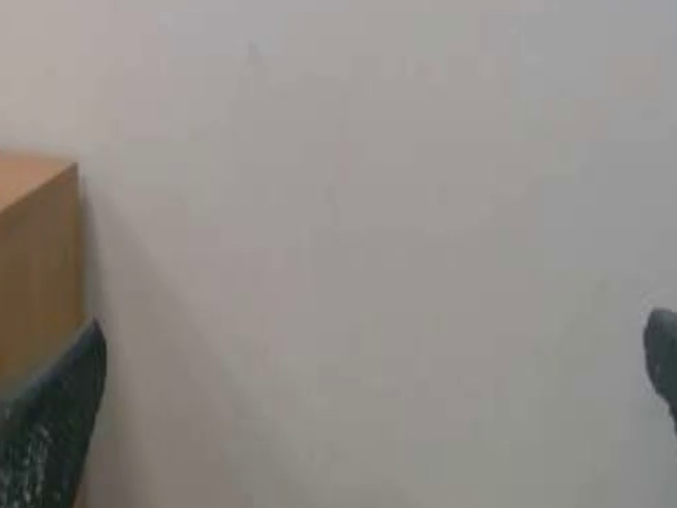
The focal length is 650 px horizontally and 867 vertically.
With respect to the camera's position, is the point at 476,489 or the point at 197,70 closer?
the point at 197,70

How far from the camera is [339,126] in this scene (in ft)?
2.310

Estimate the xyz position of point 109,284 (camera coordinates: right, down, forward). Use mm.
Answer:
(-260, 27, 726)

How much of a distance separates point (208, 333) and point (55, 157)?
21.7cm

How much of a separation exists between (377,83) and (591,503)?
486 mm

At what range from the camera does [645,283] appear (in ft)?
2.505

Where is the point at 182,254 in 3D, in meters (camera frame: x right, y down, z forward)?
(-0.174, 0.001, 0.723)

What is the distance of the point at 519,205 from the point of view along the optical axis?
2.410 feet

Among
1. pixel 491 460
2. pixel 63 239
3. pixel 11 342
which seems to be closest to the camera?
pixel 11 342

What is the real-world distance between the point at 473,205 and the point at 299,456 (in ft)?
1.000

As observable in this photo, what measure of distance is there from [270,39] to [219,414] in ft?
1.081

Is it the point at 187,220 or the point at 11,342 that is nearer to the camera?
the point at 11,342

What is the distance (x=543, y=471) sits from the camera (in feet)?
2.656

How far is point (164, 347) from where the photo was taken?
2.447 feet

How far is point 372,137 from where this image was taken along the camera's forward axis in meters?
0.709

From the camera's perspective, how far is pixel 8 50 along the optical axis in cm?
66.8

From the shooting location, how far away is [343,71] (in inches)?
27.25

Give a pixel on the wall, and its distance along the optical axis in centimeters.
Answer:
(425, 174), 72.1 centimeters
